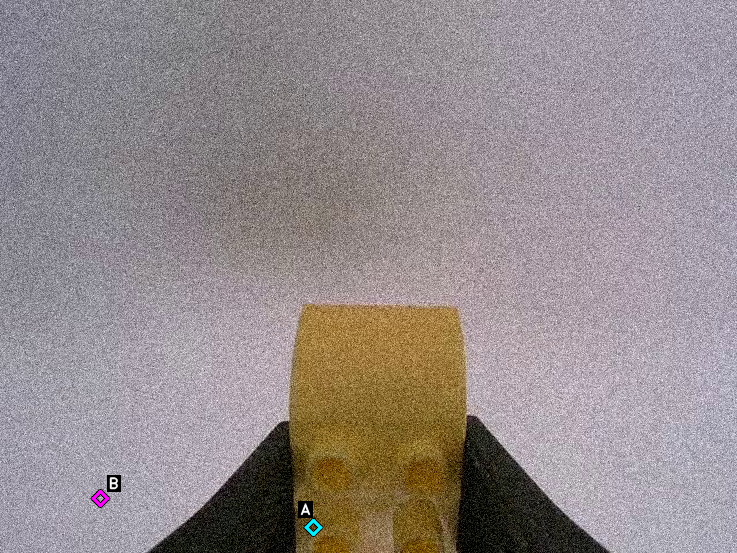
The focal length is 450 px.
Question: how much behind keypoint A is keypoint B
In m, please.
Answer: 0.093 m.

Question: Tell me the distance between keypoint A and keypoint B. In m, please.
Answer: 0.141 m.

